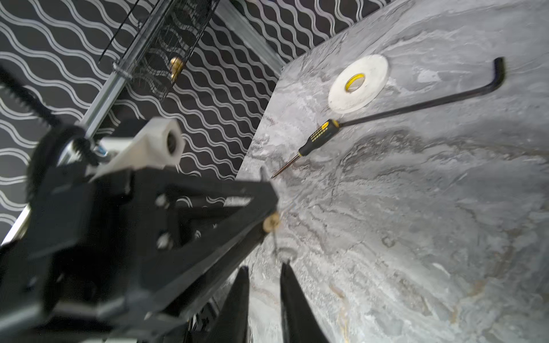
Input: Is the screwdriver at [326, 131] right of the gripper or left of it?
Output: right
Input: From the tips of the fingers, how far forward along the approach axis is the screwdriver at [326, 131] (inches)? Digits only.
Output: 11.3
